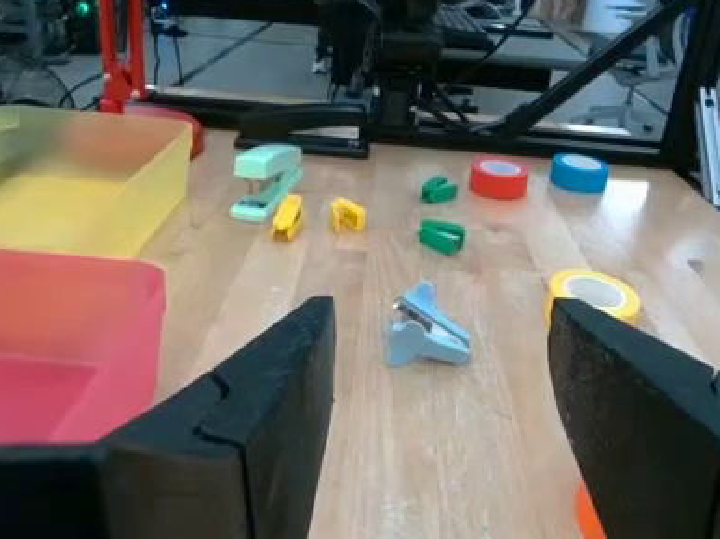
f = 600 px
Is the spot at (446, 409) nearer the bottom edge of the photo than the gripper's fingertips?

Yes

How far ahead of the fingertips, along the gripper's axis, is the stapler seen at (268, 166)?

Roughly 41.9 centimetres

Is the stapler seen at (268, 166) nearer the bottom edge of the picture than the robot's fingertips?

No

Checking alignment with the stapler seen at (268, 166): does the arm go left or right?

Left

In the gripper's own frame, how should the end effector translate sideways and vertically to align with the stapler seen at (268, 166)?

11.2 centimetres to the left, then 9.0 centimetres down

